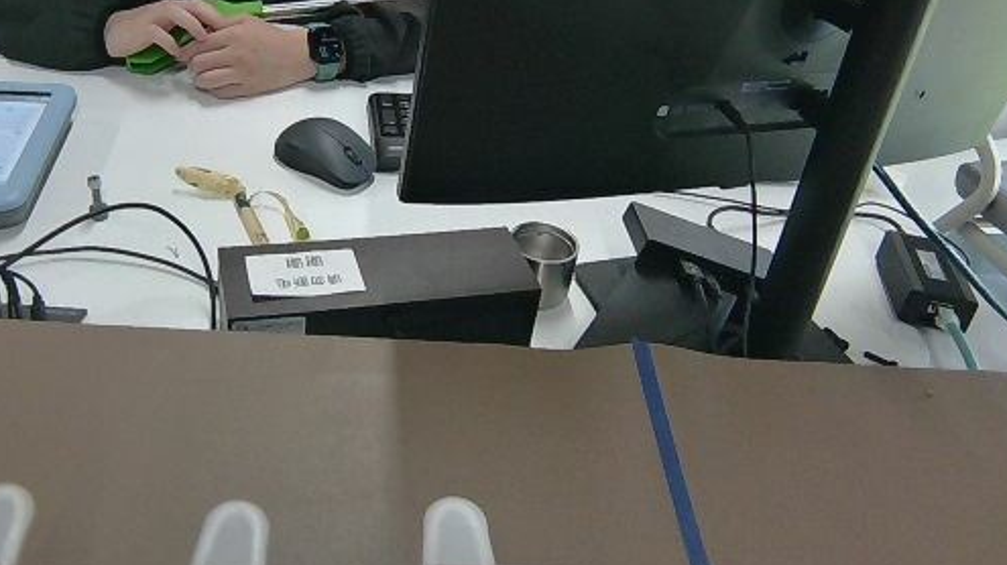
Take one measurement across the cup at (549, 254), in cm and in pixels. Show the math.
Real span ~ 6.7 cm
Edges: (538, 222), (566, 298)
Span in the image = sqrt((566 - 538)**2 + (298 - 222)**2) = 81 px
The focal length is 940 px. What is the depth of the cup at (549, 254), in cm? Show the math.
Distance = focal length * real span / span in the image = 940 * 6.7 / 81 = 77.8 cm
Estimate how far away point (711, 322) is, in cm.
71.3
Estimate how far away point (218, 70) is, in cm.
98.7
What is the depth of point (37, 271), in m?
0.750
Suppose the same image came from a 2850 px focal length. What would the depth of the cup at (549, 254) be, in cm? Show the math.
Distance = focal length * real span / span in the image = 2850 * 6.7 / 81 = 235.7 cm
